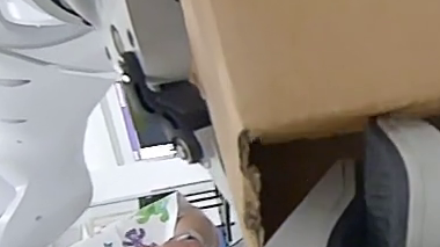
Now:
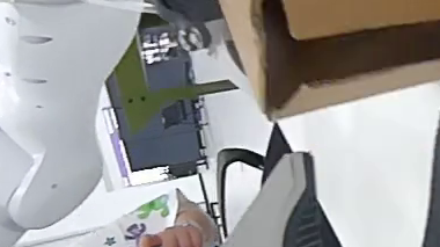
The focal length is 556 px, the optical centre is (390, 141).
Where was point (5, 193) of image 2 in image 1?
out of view
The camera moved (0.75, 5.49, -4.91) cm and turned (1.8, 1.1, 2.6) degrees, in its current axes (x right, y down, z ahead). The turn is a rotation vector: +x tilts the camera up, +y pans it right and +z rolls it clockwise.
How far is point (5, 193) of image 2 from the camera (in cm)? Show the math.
In image 1: out of view, so can't triangulate
Depth by eye ≈ 50.5 cm
